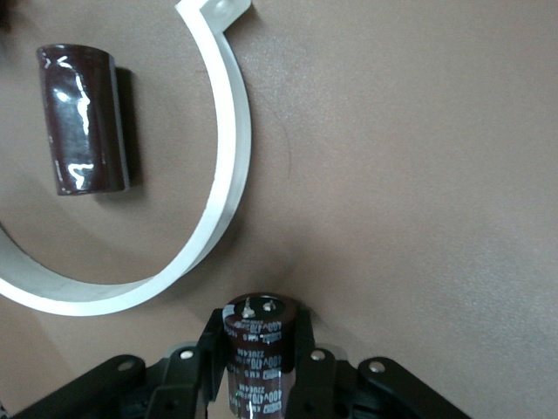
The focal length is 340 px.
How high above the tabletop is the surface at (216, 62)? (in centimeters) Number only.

2.4

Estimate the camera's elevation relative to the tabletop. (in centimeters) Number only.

15.4

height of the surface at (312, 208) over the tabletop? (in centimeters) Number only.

0.0

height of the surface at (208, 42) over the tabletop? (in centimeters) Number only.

2.4

